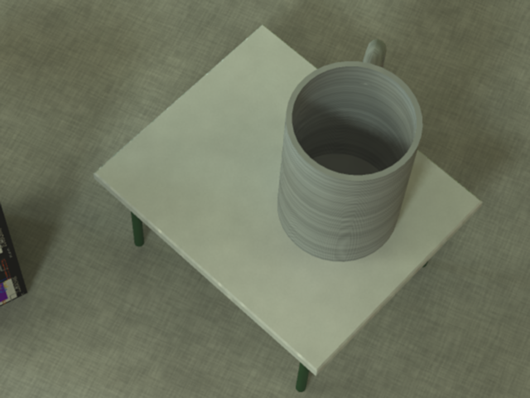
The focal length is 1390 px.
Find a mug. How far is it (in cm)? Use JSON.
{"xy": [349, 140], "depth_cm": 77.9}
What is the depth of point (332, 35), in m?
0.94
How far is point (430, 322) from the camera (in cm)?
85.2
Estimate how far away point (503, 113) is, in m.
0.92
